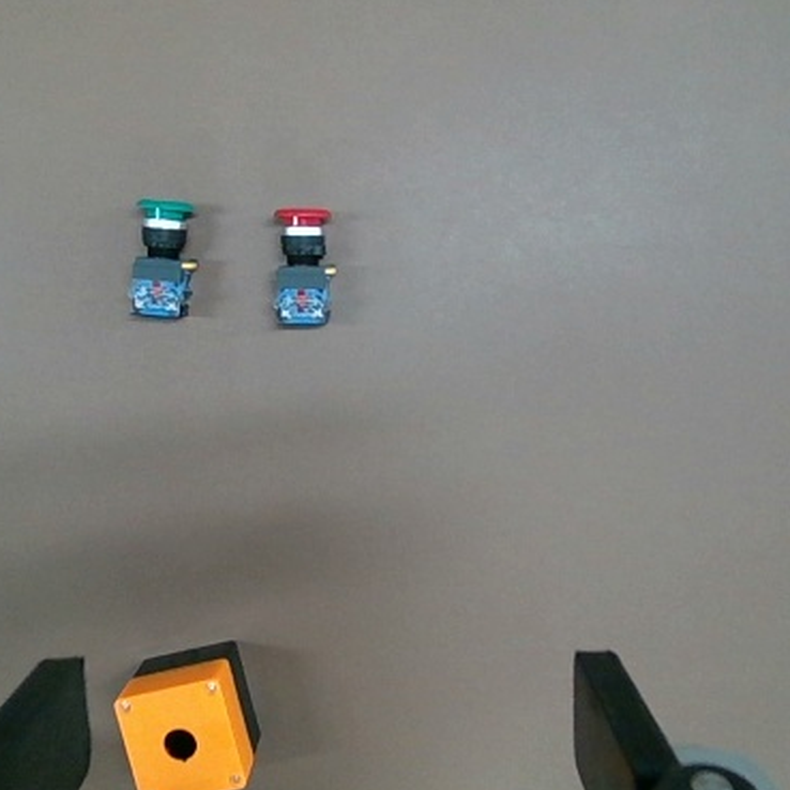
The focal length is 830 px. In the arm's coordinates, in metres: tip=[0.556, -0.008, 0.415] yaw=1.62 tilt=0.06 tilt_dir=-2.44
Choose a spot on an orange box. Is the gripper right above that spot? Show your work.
Orange box: pixel (183, 711)
Going straight down, the gripper lands at: (389, 412)
Error right in the picture: about -0.136 m
Error up in the picture: about -0.190 m
Picture right, in the arm's axes = (cos(yaw), sin(yaw)) = (cos(1.62), sin(1.62)) = (-0.049, 0.999)
Picture up, in the arm's axes = (-sin(yaw), cos(yaw)) = (-0.999, -0.049)
Move = error right * picture right + error up * picture up = -0.136 * (-0.049, 0.999) + (-0.190) * (-0.999, -0.049) = (0.196, -0.127) m
Target = tip + move = (0.556, -0.008) + (0.196, -0.127) = (0.752, -0.135) m
Length of the move = sqrt(0.196^2 + (-0.127)^2) = 0.234 m
Lined up (within 0.02 m)? 0.234 >= 0.02, so no
